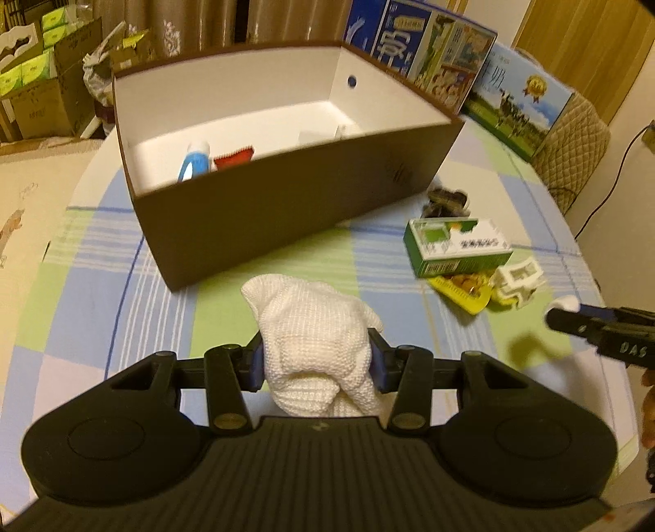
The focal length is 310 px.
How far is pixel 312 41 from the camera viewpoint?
37.0 centimetres

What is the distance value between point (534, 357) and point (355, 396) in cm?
27.8

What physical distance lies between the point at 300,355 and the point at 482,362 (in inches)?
2.91

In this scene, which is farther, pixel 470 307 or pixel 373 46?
pixel 373 46

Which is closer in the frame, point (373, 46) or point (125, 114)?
point (125, 114)

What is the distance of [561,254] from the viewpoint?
396 millimetres

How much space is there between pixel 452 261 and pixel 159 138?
0.401 m

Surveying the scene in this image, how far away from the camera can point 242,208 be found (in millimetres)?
217

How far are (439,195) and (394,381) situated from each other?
11.09 inches

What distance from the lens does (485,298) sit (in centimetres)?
27.8

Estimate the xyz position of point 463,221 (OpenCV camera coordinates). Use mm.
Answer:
(160, -42, 315)

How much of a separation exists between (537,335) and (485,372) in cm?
30.6

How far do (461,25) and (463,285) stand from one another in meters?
0.462

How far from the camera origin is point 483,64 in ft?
1.624

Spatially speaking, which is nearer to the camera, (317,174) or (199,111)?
(317,174)

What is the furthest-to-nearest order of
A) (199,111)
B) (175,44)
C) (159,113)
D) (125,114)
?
(175,44) > (199,111) > (159,113) > (125,114)

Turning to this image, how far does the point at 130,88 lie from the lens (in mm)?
275

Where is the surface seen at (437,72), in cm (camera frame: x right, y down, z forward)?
(21.9, -35.3, 46.7)

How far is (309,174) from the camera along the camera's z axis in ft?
0.752

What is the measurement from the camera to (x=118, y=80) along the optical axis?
0.843 ft

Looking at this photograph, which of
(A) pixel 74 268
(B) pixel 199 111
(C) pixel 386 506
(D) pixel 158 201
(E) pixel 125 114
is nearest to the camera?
(C) pixel 386 506

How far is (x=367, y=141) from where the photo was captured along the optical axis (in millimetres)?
235

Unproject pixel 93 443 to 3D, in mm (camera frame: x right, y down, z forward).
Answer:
(-47, 38, 41)
